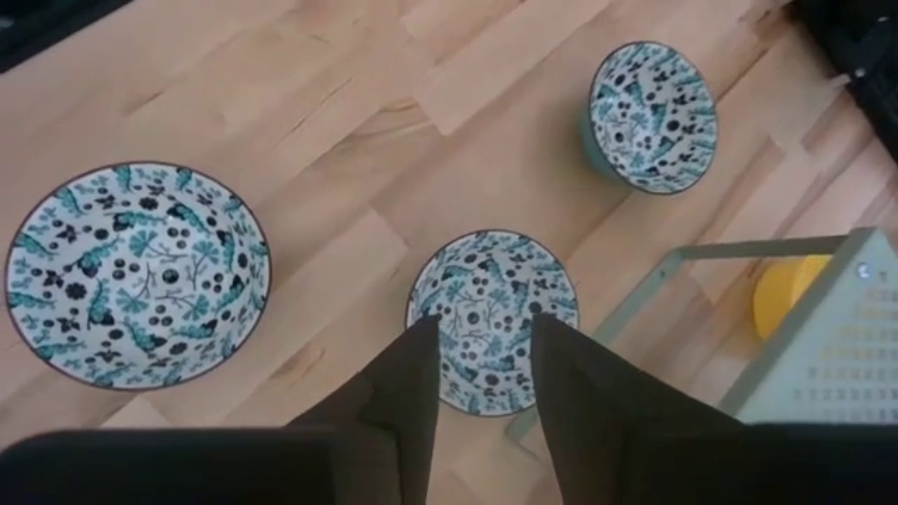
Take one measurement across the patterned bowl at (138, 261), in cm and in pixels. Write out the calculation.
True span ≈ 11.7 cm
Edges: (138, 163), (138, 389)
Span in the image = 389 − 163 = 226 px
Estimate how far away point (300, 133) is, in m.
0.317
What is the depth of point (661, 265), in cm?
40.2
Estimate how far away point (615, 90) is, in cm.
38.0
